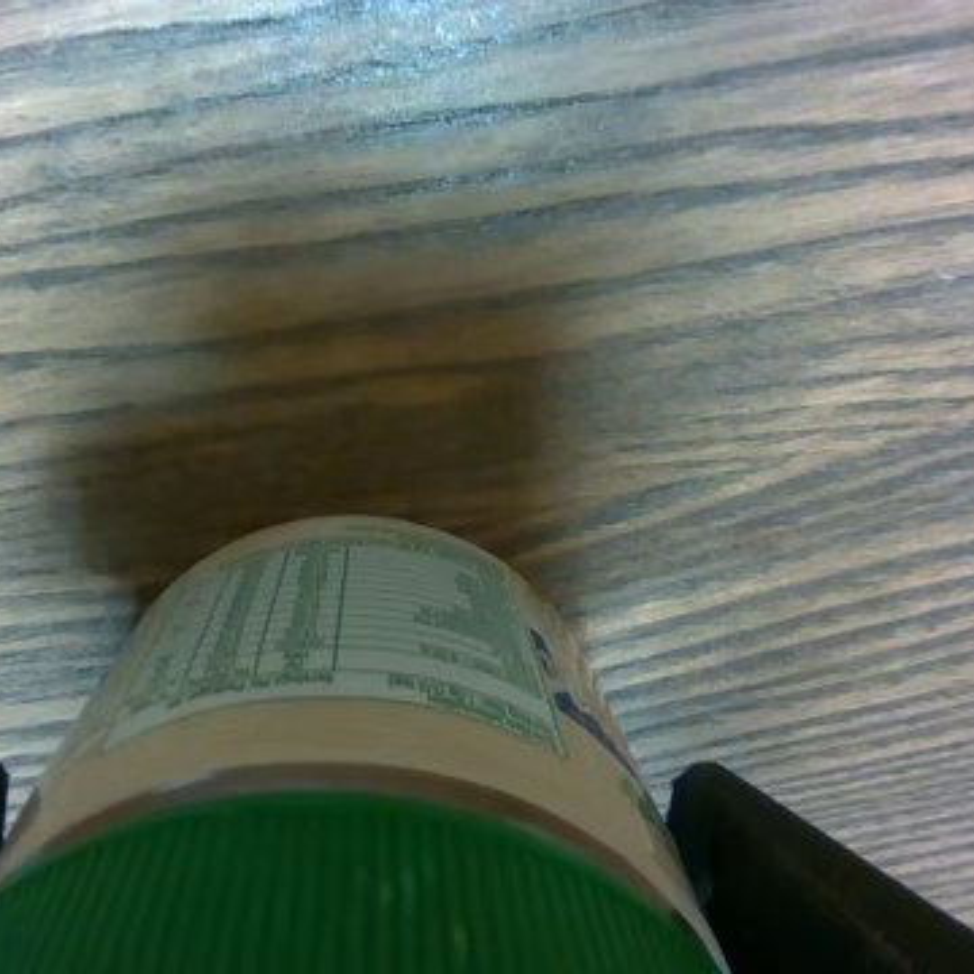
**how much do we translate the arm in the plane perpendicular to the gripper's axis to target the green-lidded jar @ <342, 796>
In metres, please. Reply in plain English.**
To point right at the green-lidded jar @ <342, 796>, I need to shift 0.001 meters to the left and 0.026 meters up.

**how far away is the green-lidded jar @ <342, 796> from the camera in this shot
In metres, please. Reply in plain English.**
The estimated depth of the green-lidded jar @ <342, 796> from the camera is 0.061 meters.

